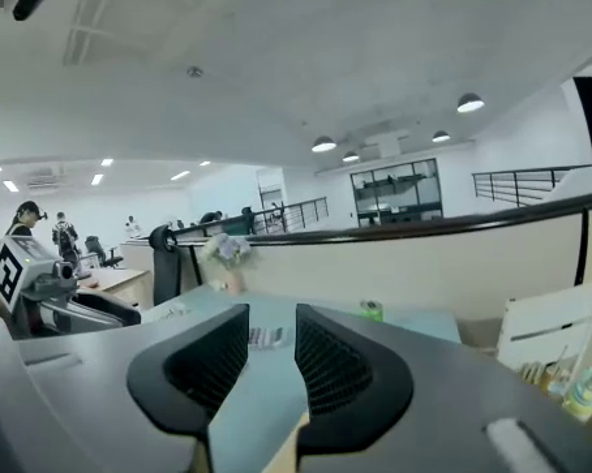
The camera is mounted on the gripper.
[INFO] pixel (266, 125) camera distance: 13.3 feet
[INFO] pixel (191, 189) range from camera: 18.8 feet
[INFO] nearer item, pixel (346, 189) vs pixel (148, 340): Pixel (148, 340)
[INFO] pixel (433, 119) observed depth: 15.3 feet
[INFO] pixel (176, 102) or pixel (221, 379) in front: Pixel (221, 379)
